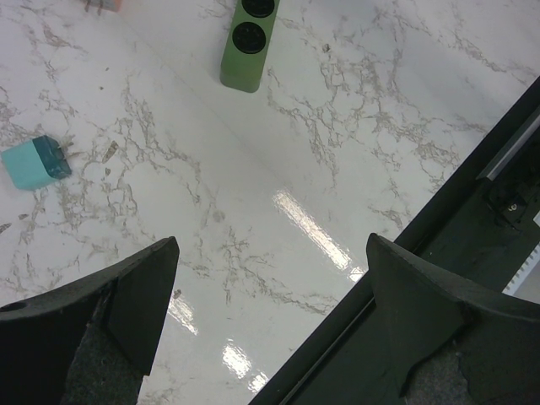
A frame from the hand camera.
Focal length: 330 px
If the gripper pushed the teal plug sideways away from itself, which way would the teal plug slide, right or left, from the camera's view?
Left.
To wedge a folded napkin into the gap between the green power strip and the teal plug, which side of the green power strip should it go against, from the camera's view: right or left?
Left.
